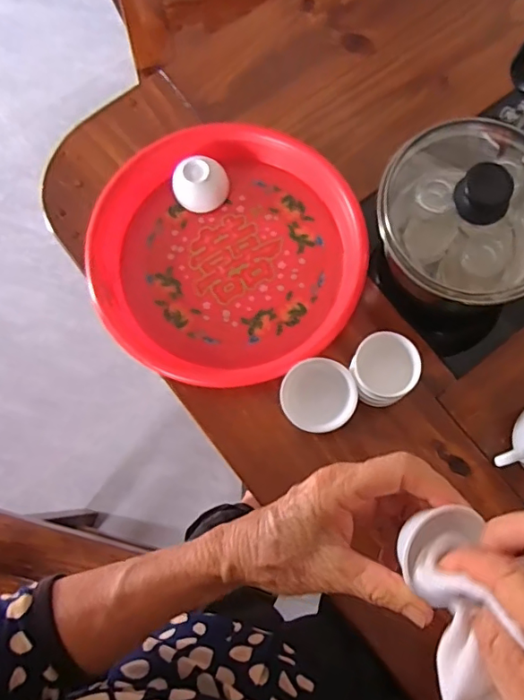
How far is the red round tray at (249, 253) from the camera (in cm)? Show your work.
Edges: (85, 255), (369, 255)
Real size: about 27.5 cm
Size in the image = 369 - 85 = 284 px
Focal length: about 530 px
Distance from the camera = focal length * real size / size in the image = 530 * 27.5 / 284 = 51.3 cm
